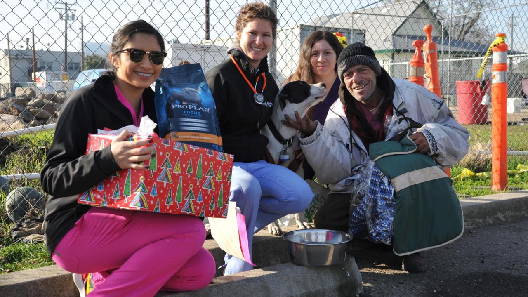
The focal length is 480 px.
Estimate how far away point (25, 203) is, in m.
3.85
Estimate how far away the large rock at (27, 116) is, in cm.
877.3
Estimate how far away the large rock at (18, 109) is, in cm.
918.8
